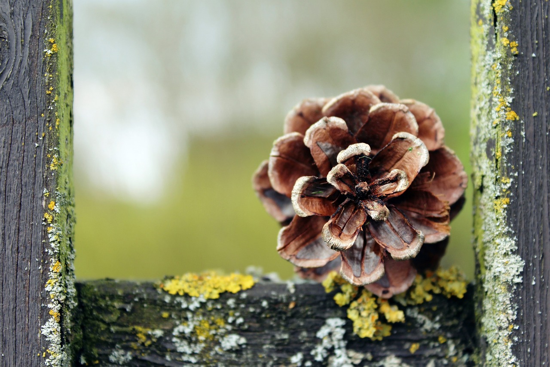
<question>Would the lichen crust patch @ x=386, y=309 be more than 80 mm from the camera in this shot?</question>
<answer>Yes.</answer>
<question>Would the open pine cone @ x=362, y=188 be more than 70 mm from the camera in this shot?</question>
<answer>Yes.</answer>
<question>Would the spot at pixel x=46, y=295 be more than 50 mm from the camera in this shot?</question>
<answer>Yes.</answer>
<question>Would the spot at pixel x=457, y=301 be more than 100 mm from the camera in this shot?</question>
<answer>Yes.</answer>
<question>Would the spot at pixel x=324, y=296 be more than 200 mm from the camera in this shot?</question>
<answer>No.</answer>
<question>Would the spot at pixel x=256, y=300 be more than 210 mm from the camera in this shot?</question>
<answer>No.</answer>
